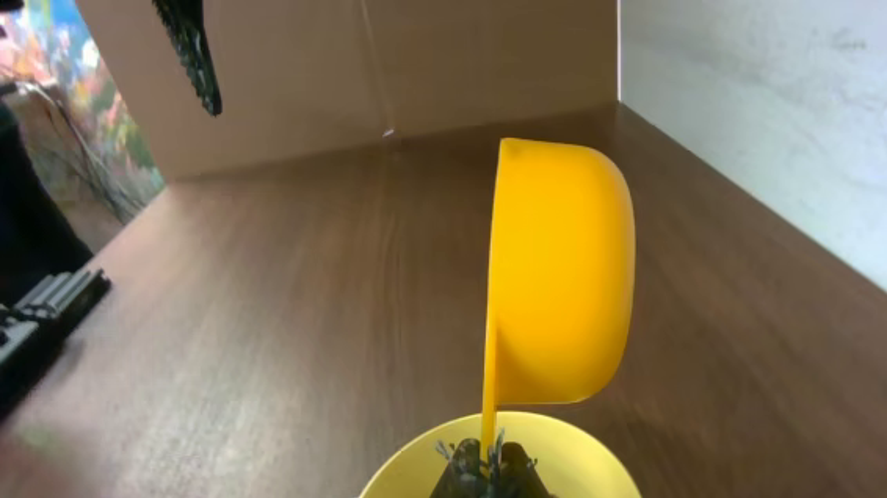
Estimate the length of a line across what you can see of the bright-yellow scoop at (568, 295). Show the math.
Physical size ≈ 2.9 cm
Opposite edges: (488, 292), (630, 299)
Size in the image = sqrt((630 - 488)^2 + (299 - 292)^2) = 142 px
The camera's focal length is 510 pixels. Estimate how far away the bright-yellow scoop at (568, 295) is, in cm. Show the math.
Distance from the camera = focal length * physical size / size in the image = 510 * 2.9 / 142 = 10.4 cm
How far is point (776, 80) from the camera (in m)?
0.503
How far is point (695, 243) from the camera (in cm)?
50.9
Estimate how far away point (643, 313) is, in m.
0.427
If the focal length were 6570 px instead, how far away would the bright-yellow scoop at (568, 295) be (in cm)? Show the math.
Distance from the camera = focal length * physical size / size in the image = 6570 * 2.9 / 142 = 134.2 cm
